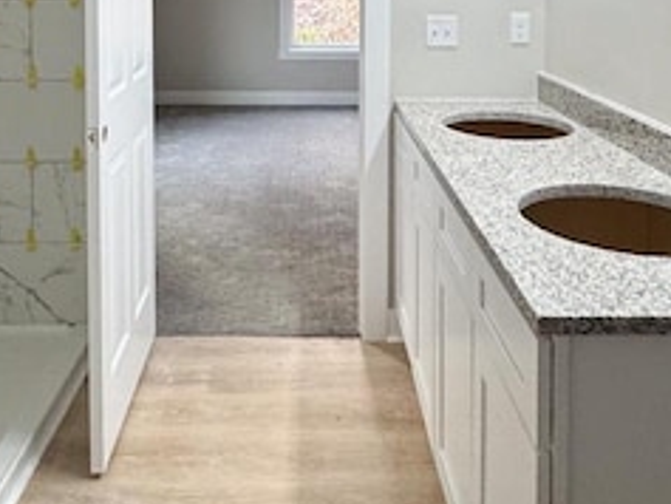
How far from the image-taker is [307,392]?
3.66 meters

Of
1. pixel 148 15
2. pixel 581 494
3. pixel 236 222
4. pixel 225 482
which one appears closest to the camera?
pixel 581 494

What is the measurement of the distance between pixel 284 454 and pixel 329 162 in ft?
16.5

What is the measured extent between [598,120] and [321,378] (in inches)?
46.6

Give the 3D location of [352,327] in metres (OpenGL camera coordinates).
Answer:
(0.06, -0.27, -4.38)

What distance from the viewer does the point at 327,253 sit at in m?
5.50

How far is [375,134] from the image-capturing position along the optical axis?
13.4 ft

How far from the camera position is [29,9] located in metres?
4.00

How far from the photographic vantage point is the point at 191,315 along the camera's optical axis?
4489mm

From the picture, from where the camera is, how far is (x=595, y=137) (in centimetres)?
334

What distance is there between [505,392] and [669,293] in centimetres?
33

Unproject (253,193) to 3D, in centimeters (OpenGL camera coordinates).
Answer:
(-49, 35, -692)

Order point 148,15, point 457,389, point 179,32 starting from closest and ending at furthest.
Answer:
1. point 457,389
2. point 148,15
3. point 179,32

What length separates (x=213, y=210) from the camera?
6.43 m

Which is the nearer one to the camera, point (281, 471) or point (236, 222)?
point (281, 471)

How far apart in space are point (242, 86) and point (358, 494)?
8.74 meters

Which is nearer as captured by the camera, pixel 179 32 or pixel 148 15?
pixel 148 15

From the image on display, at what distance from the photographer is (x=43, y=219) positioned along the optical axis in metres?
4.14

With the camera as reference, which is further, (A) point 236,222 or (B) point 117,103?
(A) point 236,222

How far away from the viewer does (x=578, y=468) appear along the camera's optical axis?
5.35 feet

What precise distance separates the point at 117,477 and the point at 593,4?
1.91 m

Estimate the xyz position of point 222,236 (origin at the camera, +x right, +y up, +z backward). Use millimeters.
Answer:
(-567, 80, -5812)

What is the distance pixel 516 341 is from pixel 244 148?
7.04 meters
